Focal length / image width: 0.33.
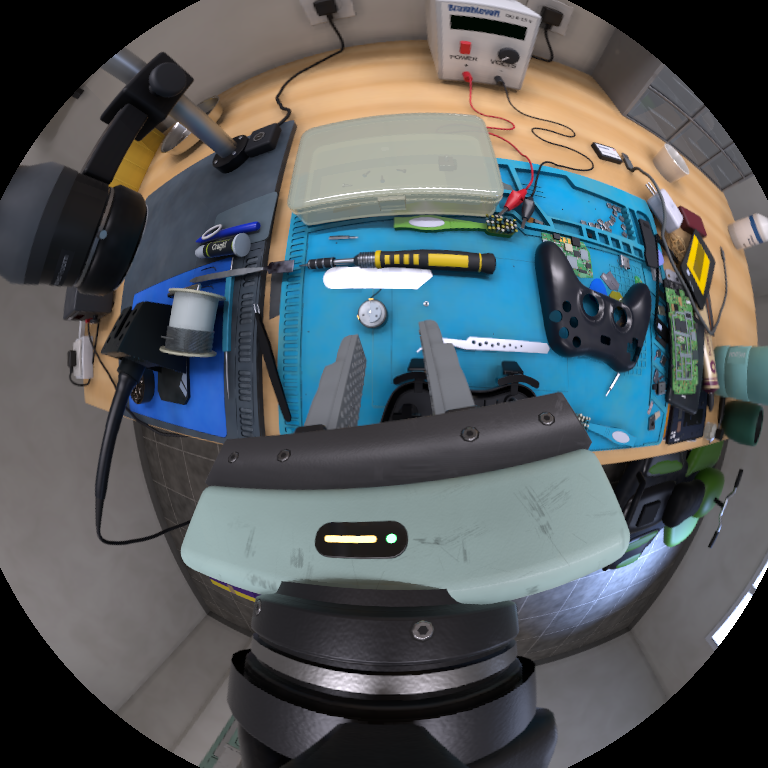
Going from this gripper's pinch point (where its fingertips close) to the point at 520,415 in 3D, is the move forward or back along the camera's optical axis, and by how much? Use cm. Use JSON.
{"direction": "back", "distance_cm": 9.2}

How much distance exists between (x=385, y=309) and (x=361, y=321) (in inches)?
0.86

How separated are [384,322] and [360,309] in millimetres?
22

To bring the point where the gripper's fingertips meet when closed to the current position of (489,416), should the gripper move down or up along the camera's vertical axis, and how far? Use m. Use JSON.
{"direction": "down", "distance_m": 0.033}

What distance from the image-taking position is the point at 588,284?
0.591 ft

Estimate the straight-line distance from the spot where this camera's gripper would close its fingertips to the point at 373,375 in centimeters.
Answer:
7.3

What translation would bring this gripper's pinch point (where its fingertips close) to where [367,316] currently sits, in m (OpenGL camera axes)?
(-0.018, 0.030, -0.052)

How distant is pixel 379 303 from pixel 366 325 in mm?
21

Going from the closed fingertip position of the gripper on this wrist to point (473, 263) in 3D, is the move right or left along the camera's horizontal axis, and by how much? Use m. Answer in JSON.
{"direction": "right", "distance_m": 0.067}

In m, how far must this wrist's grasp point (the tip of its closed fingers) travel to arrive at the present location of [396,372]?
0.07

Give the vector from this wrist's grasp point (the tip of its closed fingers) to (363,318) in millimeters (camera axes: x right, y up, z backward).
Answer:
(-21, 28, -52)

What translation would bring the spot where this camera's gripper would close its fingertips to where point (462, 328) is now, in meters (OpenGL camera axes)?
(0.061, 0.021, -0.054)

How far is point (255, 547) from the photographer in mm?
45

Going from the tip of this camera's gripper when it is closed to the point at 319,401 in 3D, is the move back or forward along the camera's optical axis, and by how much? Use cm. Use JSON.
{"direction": "back", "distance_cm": 4.7}

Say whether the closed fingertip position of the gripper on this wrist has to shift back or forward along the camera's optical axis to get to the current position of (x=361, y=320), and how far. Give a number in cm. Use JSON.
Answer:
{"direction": "forward", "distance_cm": 5.3}

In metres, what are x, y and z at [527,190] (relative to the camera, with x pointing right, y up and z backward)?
(0.145, 0.196, -0.178)

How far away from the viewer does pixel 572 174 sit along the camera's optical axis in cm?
15.9

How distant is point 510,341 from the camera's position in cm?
19.5

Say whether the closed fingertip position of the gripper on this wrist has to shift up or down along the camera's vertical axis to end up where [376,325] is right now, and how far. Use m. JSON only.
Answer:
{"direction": "up", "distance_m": 0.022}

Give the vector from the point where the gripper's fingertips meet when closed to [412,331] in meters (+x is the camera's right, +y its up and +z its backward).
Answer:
(0.019, 0.019, -0.060)
